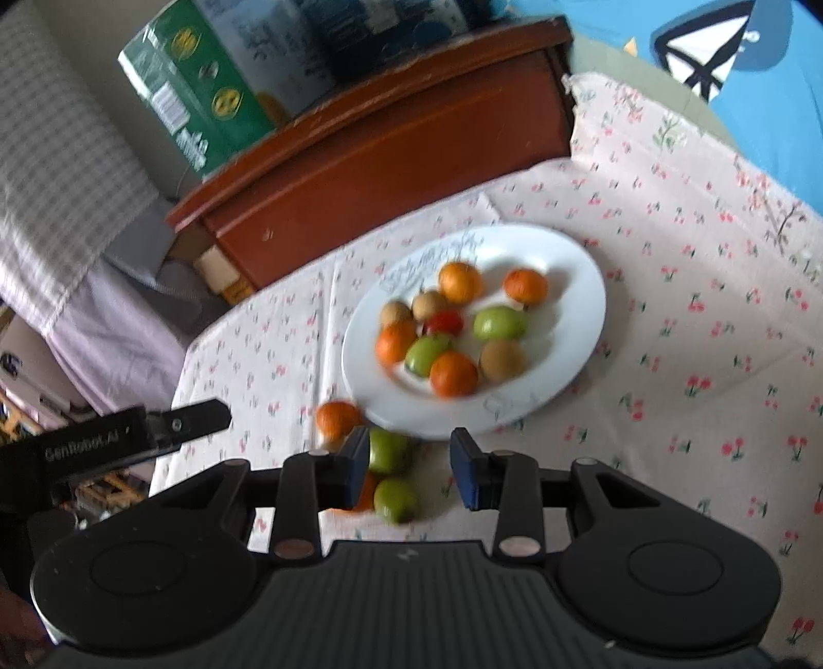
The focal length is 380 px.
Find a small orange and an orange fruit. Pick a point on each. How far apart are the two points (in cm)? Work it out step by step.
Small orange: at (527, 286), depth ≈ 24.6 cm
Orange fruit: at (452, 377), depth ≈ 22.6 cm
Difference in the image plane ≈ 7.9 cm
Depth difference = 24.6 - 22.6 = 2.0 cm
Total distance = √(difference in the image plane² + depth difference²) = √(7.9² + 2.0²) = 8.1 cm
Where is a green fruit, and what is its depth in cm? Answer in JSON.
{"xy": [395, 498], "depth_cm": 19.9}
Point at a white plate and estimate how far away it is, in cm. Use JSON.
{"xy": [558, 342], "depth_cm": 22.8}
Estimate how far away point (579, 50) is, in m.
0.26
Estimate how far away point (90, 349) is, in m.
0.51
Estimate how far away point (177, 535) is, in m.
0.05
